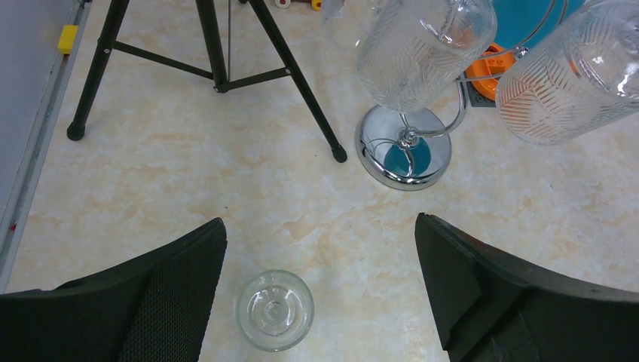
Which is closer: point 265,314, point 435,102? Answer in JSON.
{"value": "point 265,314"}
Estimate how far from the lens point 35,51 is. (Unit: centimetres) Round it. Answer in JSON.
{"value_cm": 48}
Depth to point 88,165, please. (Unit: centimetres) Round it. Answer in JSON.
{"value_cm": 42}
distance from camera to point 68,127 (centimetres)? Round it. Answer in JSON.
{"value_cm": 42}
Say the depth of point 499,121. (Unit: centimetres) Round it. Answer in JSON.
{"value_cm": 55}
